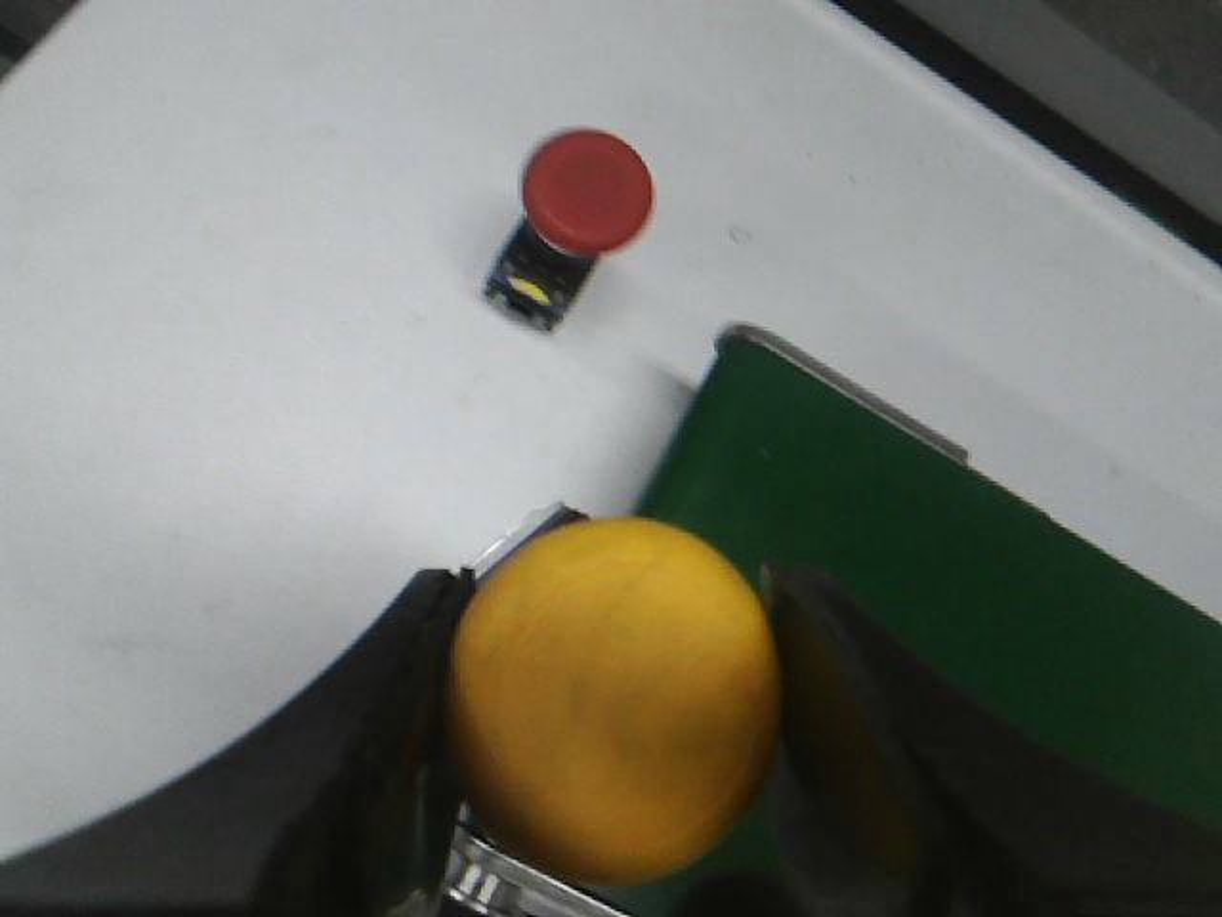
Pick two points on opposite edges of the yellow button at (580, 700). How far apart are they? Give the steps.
Actual span ≈ 3.6 cm
Opposite edges: (449, 700), (778, 700)
Apparent span = 778 - 449 = 329 px
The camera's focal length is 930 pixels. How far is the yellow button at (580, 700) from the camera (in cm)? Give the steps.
Depth = focal length · actual span / apparent span = 930 · 3.6 / 329 = 10.2 cm
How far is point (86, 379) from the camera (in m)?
0.285
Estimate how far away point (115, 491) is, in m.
0.281
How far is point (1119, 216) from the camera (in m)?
0.405
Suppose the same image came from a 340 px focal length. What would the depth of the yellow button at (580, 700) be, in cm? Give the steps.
Depth = focal length · actual span / apparent span = 340 · 3.6 / 329 = 3.7 cm
